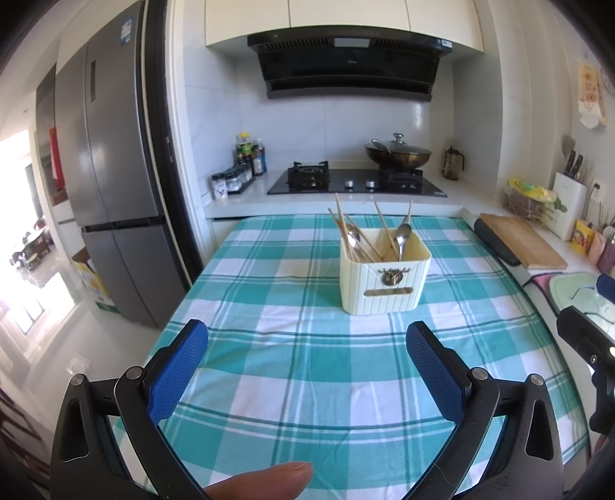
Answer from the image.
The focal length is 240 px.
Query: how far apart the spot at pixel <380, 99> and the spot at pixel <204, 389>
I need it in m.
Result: about 1.425 m
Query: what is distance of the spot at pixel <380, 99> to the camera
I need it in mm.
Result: about 1057 mm
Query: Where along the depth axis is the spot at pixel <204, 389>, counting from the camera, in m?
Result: about 0.318 m
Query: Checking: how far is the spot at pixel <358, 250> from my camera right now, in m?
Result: about 0.470 m
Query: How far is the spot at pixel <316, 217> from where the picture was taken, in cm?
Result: about 83.0 cm
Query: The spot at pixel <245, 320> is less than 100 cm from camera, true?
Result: yes
